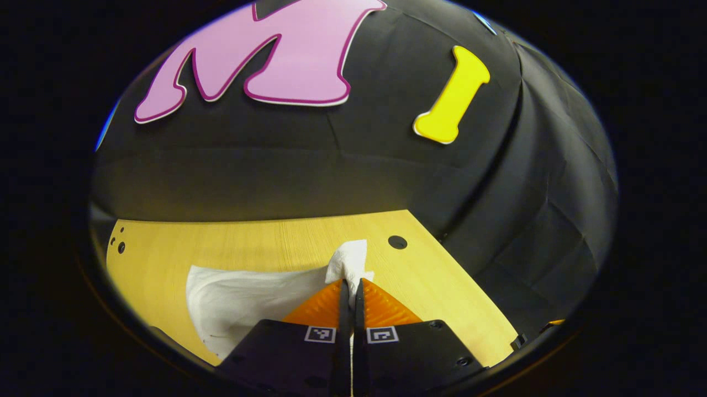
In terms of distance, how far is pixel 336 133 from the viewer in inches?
10.34

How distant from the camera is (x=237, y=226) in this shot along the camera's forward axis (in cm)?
38.1

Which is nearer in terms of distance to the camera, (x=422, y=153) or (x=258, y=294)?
(x=258, y=294)

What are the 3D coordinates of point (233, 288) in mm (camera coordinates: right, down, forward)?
(-208, 170, 220)

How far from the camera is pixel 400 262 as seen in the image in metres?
0.40

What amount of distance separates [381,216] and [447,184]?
0.25 m

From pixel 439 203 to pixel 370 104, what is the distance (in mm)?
498

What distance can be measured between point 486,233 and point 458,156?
0.43m

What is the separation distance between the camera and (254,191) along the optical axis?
1.003ft

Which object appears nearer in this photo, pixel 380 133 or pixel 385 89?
pixel 385 89

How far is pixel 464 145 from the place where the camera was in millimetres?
394

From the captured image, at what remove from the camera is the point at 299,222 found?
45.3 cm

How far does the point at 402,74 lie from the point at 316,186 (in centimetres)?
28.9

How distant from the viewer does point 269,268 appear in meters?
0.31

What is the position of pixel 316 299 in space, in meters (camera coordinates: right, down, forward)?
(-0.023, 0.071, 0.097)

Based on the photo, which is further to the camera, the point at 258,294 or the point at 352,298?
the point at 258,294

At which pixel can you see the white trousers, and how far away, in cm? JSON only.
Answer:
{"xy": [242, 302], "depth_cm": 19.9}

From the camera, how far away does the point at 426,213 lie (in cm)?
63.3
